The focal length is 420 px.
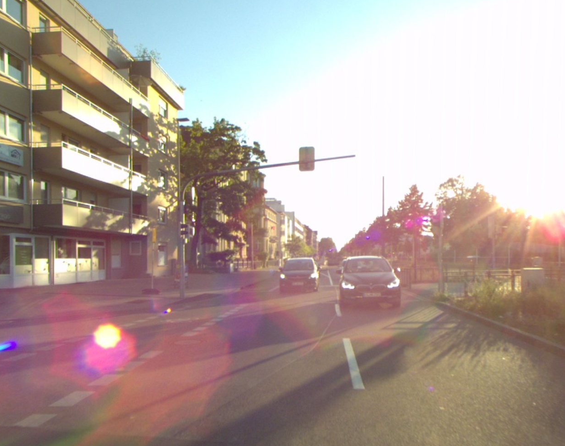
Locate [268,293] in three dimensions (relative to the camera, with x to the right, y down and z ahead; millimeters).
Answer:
(-664, 3467, 20016)

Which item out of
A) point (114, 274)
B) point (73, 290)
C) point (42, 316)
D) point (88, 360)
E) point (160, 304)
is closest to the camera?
point (88, 360)

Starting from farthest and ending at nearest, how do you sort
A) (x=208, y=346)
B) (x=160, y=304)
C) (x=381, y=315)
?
1. (x=160, y=304)
2. (x=381, y=315)
3. (x=208, y=346)

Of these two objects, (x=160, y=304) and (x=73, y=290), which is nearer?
(x=160, y=304)

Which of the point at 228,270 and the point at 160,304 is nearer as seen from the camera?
the point at 160,304

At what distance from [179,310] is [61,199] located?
496 inches

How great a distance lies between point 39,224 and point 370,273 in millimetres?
16043

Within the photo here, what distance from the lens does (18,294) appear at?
57.7ft

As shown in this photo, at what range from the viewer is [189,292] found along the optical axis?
20.5 m

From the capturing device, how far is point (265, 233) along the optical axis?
248ft

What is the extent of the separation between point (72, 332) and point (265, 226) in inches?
2596

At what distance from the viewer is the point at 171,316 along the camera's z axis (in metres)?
12.4

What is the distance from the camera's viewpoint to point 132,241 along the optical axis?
97.5ft

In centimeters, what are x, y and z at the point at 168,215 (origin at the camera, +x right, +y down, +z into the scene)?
(-890, -48, 3334)

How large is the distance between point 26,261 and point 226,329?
594 inches

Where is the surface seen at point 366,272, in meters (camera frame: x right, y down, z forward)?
(3.22, 1.91, 15.61)

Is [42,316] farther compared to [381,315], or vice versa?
[42,316]

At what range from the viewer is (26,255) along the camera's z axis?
2034 cm

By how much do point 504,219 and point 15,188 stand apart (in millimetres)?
43899

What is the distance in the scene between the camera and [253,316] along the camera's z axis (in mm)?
11879

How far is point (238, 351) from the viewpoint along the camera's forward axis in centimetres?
718

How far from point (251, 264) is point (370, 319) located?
43484 millimetres

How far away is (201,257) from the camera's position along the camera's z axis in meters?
45.1
